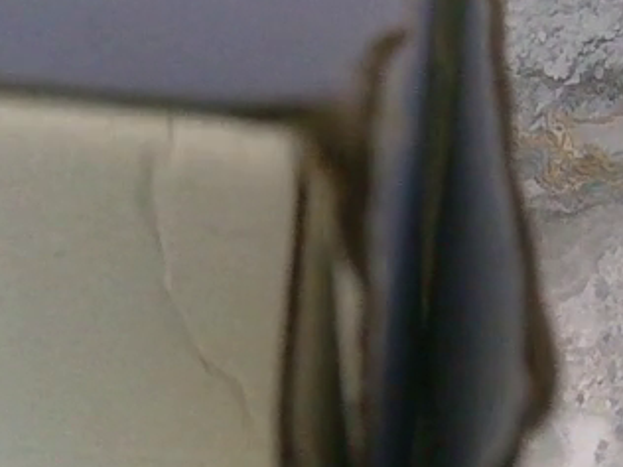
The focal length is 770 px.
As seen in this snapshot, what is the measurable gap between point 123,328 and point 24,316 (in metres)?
0.016

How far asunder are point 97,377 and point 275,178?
0.150 feet

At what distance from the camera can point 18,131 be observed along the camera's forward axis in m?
0.130

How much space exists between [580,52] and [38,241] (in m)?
0.110

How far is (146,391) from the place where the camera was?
0.135 metres

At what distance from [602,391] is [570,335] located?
0.047 feet

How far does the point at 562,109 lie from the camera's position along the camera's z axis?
0.157m

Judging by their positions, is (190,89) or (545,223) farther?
(545,223)

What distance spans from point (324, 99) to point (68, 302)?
0.055 m

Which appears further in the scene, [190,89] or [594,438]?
[594,438]

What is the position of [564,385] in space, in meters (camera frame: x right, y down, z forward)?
(0.054, 0.032, 0.159)

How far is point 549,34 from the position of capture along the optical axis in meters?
0.156

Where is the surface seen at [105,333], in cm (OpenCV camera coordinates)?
(-3.4, 1.7, 13.3)

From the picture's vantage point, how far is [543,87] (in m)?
0.156

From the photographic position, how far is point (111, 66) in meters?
0.132

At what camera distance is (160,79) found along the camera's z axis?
132 mm

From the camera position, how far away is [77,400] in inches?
5.33

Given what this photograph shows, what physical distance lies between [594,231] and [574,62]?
0.035 meters

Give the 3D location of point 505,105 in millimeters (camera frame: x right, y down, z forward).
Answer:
(38, -25, 150)

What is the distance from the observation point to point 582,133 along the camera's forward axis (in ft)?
0.515
